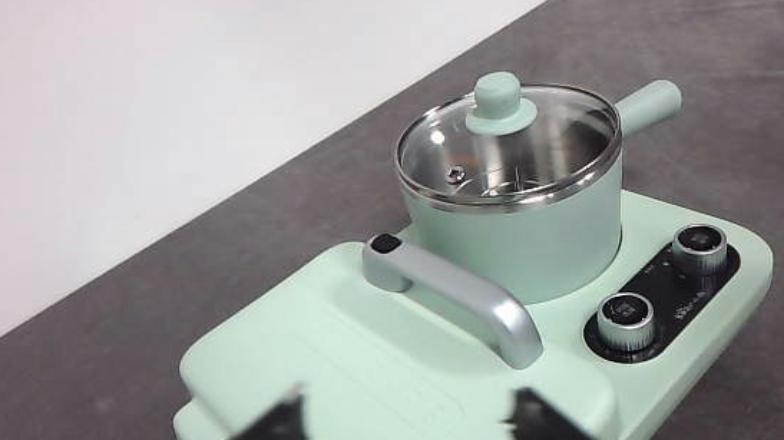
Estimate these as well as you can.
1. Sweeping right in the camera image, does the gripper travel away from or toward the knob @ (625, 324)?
toward
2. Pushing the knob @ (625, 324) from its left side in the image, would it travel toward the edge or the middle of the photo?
the edge
